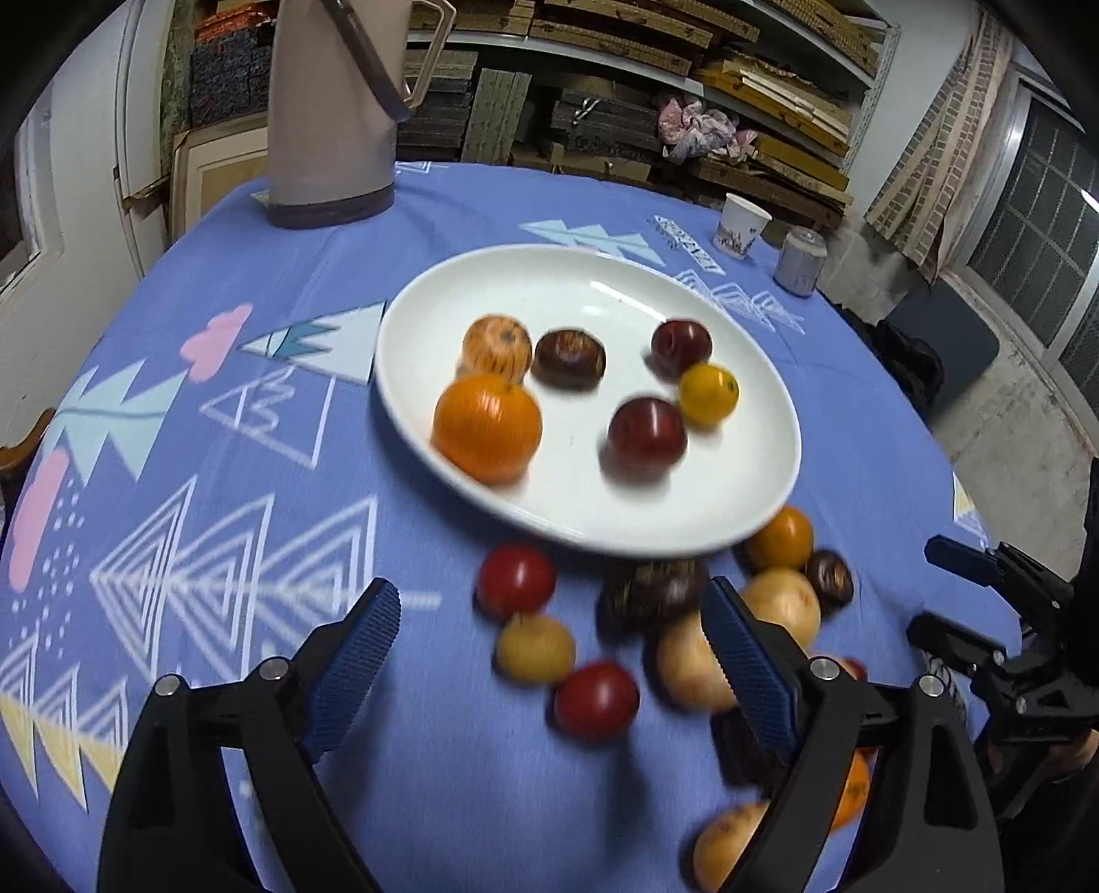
So between the tan round fruit near (536, 649) and the small jar, which one is the smaller item in reality?

The tan round fruit.

Which way, left or right, should the tan round fruit near (536, 649) be dragged across the image to reach the paper cup?

Right.

Seen in the photo, is the tomato near (516, 578) positioned left or right of the small jar?

Left.

in the image, relative to the tan round fruit near (536, 649), is the white plate near (734, 475) left or right?

Right.

Looking at the gripper camera image, is the tomato near (516, 578) wider than 1.3 cm?

Yes.

Which direction on screen, down or up, brings the tomato near (516, 578) to the paper cup?

Up.

If the robot picked up the white plate near (734, 475) and set it down at the tomato near (516, 578), would the object move farther from the camera or closer to the camera?

Closer.

